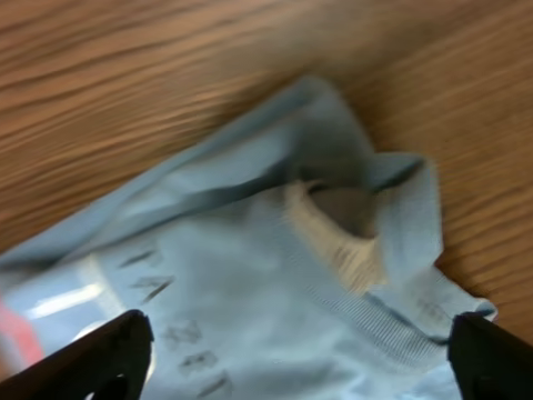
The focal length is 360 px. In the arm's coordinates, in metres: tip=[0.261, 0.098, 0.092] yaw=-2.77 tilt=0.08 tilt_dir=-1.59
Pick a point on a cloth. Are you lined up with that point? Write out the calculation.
Cloth: at (190, 249)
Spot straight below the gripper: (295, 221)
Offset right in the picture ~ -0.050 m
Offset up in the picture ~ -0.017 m
Picture right, in the arm's axes = (cos(yaw), sin(yaw)) = (cos(-2.77), sin(-2.77)) = (-0.932, -0.363)
Picture up, in the arm's axes = (-sin(yaw), cos(yaw)) = (0.363, -0.932)
Move = offset right * picture right + offset up * picture up = -0.050 * (-0.932, -0.363) + (-0.017) * (0.363, -0.932) = (0.040, 0.034) m
Target = tip + move = (0.261, 0.098) + (0.040, 0.034) = (0.301, 0.132) m
Distance to move = sqrt(0.040**2 + 0.034**2) = 0.052 m
Lined up (within 0.02 m)? 0.052 >= 0.02, so no
